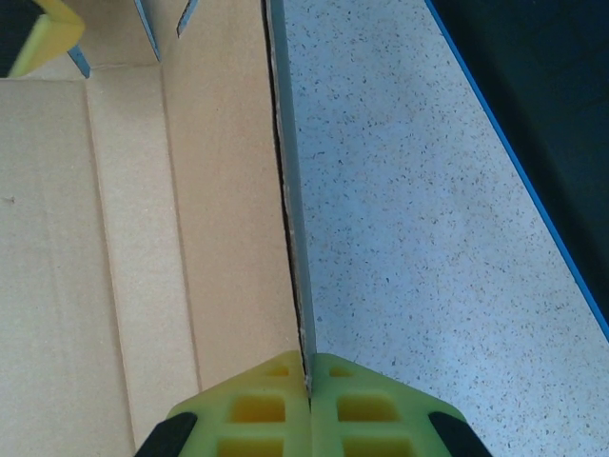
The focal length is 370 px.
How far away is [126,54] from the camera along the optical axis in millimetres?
232

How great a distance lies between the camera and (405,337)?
32.5 cm

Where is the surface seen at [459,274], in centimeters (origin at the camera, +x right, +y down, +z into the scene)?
(14.3, 3.9, 34.6)

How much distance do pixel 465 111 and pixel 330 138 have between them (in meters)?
0.147

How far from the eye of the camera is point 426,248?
13.35 inches

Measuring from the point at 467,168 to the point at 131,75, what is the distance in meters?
0.298

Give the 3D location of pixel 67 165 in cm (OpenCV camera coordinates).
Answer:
(-15.0, -4.2, 23.2)

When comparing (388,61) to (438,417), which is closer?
(438,417)

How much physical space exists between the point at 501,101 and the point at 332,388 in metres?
0.393

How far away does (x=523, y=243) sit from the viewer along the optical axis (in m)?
0.371

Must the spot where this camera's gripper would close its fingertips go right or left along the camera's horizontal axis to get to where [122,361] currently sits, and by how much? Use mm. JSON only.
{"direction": "left", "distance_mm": 119}

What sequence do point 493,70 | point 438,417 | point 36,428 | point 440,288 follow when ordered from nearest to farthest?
point 438,417
point 36,428
point 440,288
point 493,70

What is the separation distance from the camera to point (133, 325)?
238 millimetres

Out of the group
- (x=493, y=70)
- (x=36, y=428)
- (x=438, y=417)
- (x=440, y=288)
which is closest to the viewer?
(x=438, y=417)

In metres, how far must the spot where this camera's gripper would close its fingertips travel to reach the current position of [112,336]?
0.191

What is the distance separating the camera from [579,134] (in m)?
0.329

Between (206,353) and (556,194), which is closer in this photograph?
(206,353)

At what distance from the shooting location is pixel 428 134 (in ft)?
1.149

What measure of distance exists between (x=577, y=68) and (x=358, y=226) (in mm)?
221

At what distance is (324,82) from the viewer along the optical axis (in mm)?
325

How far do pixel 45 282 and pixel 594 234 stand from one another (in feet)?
1.540

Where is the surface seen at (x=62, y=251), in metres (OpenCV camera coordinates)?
(-0.152, 0.012, 0.230)

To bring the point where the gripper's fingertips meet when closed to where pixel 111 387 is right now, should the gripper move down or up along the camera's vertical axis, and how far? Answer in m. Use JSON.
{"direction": "down", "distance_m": 0.064}

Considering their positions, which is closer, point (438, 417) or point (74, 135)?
point (438, 417)

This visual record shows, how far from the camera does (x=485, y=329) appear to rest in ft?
1.146

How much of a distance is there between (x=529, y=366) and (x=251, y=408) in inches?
14.92

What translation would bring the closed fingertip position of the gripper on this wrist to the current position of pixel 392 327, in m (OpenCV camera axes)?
(0.074, 0.048, 0.230)
